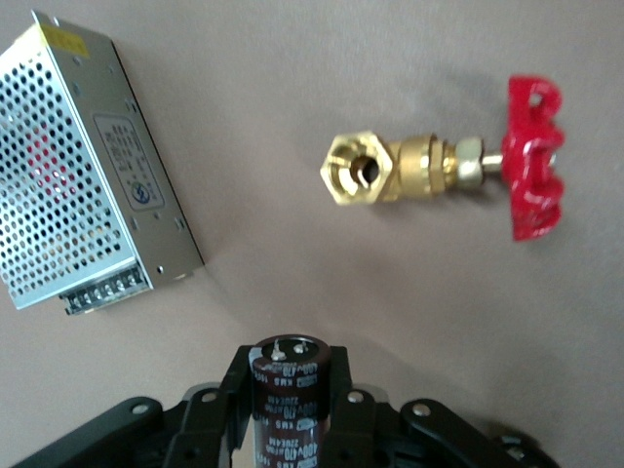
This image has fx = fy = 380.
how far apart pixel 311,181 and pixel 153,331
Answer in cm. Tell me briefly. distance from pixel 311,181 to pixel 153,331 is roughly 13.6 centimetres
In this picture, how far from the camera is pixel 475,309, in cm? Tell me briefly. Relative to the camera, pixel 475,309 sits at a depth of 16.0 centimetres.
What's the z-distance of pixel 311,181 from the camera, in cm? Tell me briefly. The distance between the lens and pixel 311,181 is 17.3 centimetres.
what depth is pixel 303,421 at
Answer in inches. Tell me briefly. The z-distance from the camera to pixel 303,421 is 5.1 inches.
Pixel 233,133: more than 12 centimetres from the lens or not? yes
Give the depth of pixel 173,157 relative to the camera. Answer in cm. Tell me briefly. The z-distance from the camera to pixel 173,157 is 19.5 centimetres.
